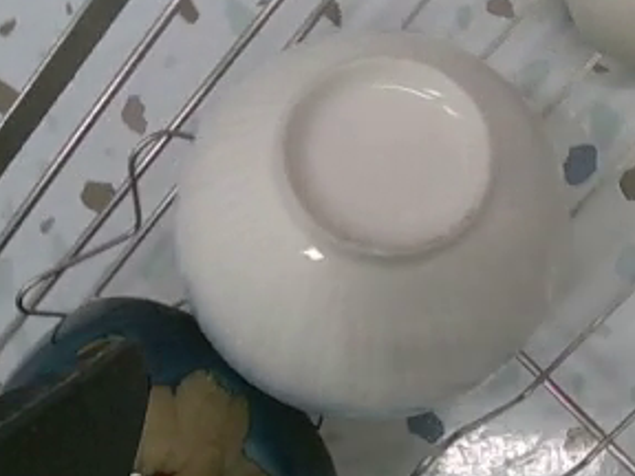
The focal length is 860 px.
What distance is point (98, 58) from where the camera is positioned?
0.39m

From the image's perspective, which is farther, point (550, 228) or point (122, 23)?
point (122, 23)

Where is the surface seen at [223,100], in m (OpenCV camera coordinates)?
(-0.025, -0.038, 0.244)

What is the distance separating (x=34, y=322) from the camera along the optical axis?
1.330ft

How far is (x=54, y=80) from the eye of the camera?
0.26 m

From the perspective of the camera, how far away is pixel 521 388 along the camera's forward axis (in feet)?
1.02

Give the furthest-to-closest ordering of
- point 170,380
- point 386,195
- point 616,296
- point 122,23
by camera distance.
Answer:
1. point 122,23
2. point 616,296
3. point 170,380
4. point 386,195

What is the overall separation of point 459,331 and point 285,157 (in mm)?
62

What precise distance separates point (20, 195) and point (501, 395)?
234mm

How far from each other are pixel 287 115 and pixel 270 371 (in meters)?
0.07

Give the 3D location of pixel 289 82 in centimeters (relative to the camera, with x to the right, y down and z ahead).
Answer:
(-0.7, -4.0, 22.5)

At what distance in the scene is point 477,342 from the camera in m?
0.22

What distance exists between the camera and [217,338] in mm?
244

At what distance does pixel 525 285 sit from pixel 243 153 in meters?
0.08

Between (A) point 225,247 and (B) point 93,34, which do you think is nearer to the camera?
(A) point 225,247

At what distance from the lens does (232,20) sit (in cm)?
35.8

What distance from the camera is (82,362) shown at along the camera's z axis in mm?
133

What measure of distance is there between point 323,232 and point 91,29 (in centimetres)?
10.0

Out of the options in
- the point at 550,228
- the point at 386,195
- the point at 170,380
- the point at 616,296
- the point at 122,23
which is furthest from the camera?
the point at 122,23

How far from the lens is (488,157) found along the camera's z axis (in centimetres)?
21.0

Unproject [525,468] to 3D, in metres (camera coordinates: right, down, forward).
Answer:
(0.077, 0.085, 0.312)

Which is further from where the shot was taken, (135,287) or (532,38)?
(135,287)

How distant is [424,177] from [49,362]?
129 mm
